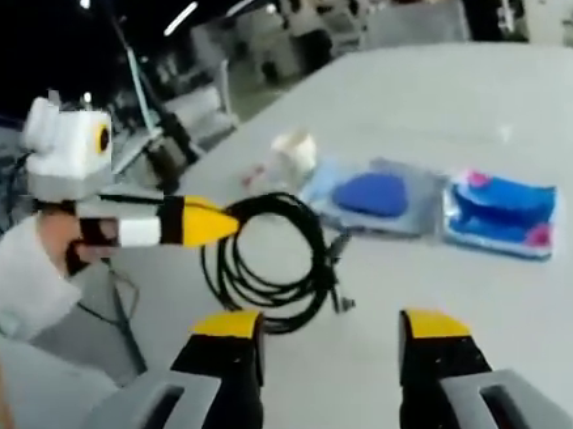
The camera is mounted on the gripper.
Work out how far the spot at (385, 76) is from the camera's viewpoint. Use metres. 0.670
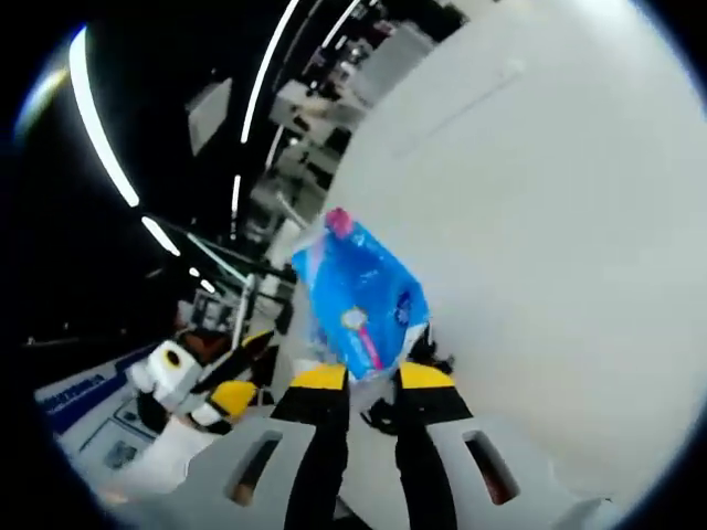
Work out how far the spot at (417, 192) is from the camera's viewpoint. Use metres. 0.319
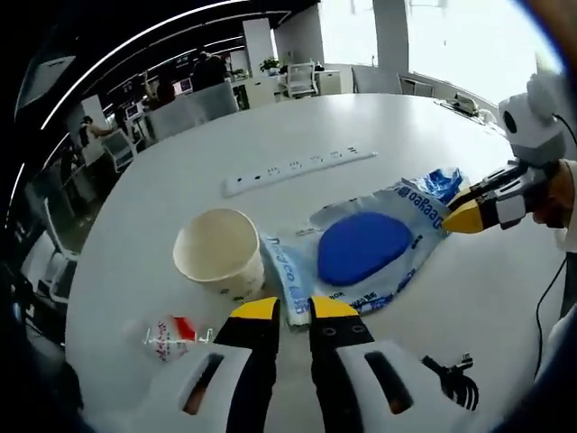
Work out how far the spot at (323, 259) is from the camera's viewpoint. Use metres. 0.188
